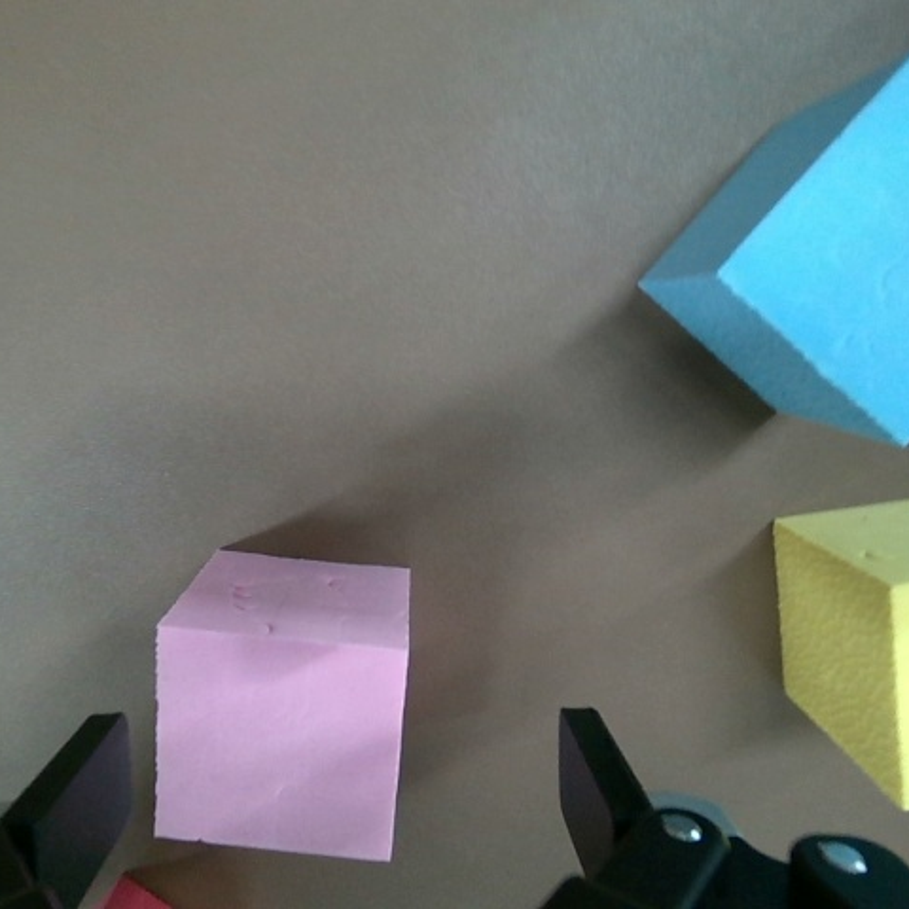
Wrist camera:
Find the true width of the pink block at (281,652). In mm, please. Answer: Roughly 60 millimeters.
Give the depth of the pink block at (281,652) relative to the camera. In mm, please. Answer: That's 175 millimeters.
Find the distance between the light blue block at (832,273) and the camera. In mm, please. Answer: Looks like 160 millimeters.
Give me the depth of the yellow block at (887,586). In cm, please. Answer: The camera is 17.7 centimeters from the yellow block at (887,586).
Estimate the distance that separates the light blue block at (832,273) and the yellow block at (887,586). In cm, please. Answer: Looks like 7.7 centimeters.
